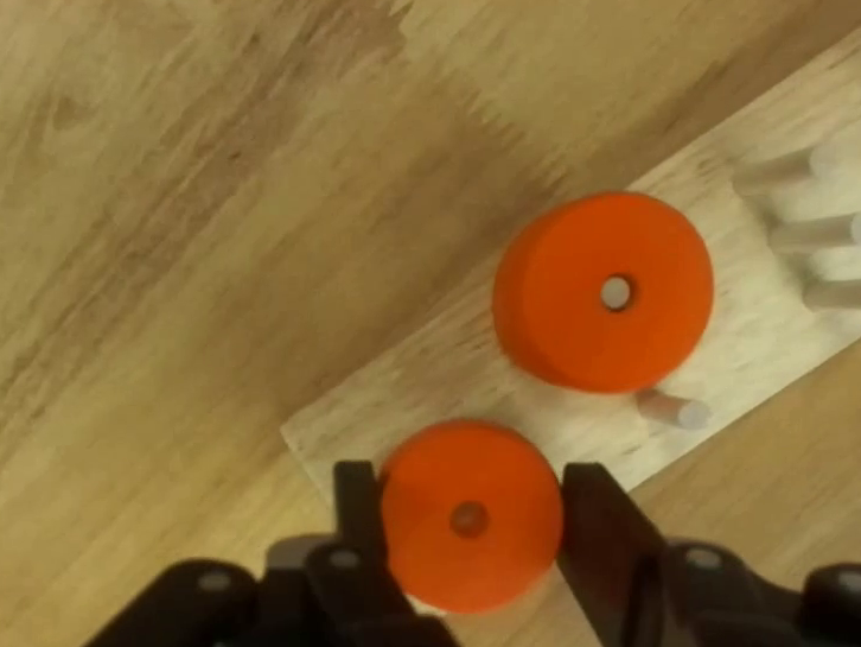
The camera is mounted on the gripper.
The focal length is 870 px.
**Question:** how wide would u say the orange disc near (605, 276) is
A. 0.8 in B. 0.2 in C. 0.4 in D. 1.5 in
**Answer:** D. 1.5 in

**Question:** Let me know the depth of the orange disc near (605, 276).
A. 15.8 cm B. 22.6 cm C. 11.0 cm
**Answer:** A. 15.8 cm

